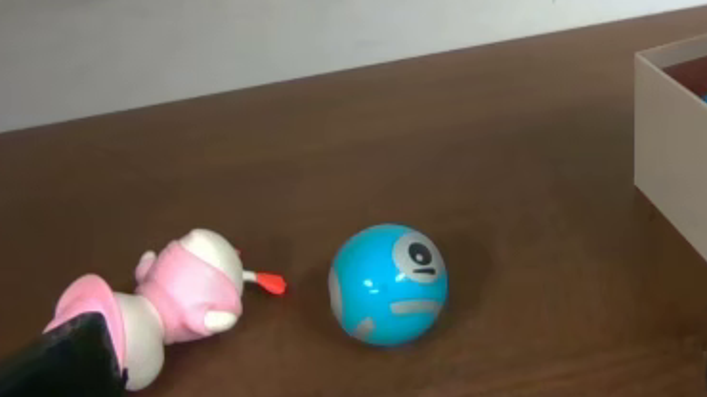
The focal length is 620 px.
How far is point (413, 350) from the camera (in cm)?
31.3
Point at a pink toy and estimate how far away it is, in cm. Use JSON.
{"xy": [182, 306], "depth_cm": 32.0}
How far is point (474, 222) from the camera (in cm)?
39.2
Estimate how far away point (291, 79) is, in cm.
63.8
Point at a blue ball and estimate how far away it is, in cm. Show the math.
Position in the image: (386, 273)
Edges: (387, 226), (387, 344)
Apparent span = 344 − 226 = 118 px
Physical span ≈ 5.5 cm
Distance from the camera = focal length × physical span ÷ apparent span = 620 × 5.5 ÷ 118 = 28.9 cm
